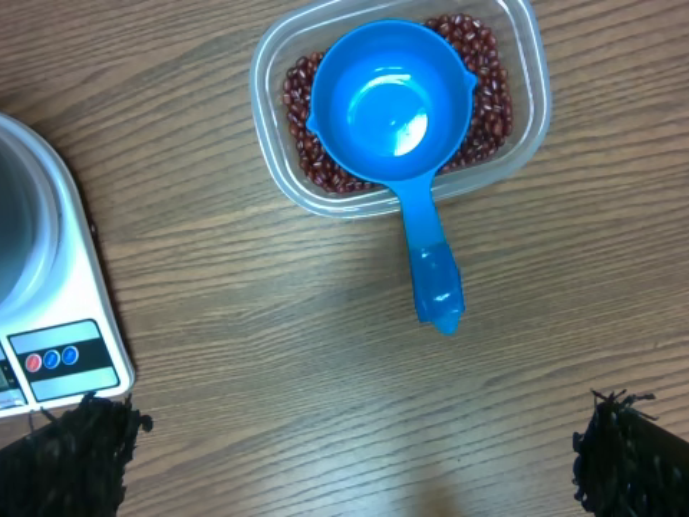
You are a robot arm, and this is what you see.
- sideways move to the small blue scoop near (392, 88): 18 mm to the right
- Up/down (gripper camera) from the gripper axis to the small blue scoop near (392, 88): up
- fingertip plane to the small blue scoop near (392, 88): 239 mm
